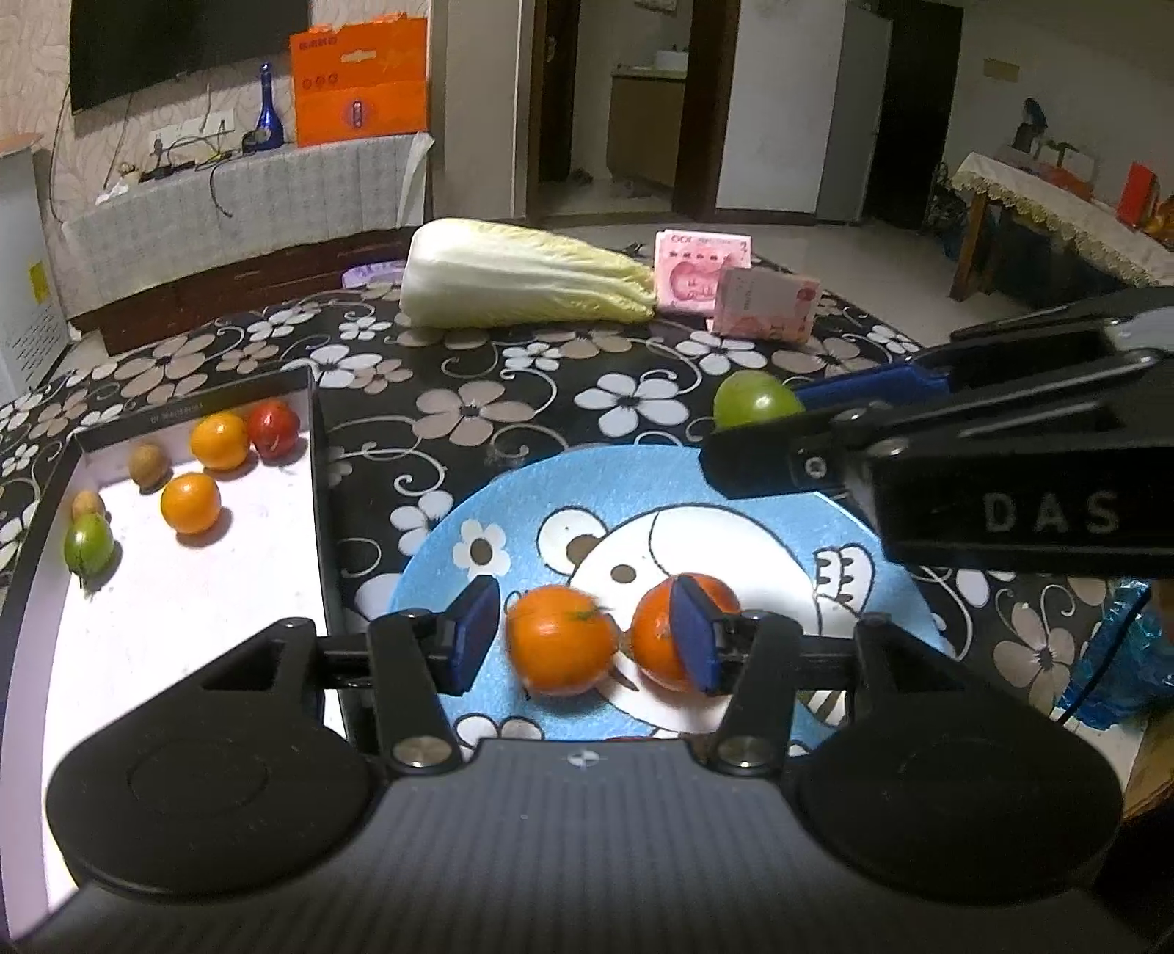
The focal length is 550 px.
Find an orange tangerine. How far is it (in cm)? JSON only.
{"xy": [561, 648], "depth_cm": 16.4}
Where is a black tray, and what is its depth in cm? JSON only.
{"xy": [317, 469], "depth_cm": 22.7}
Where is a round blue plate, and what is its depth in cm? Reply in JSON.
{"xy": [514, 492], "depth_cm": 23.3}
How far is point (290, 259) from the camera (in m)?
1.446
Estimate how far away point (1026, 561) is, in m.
0.057
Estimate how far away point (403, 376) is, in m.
0.363
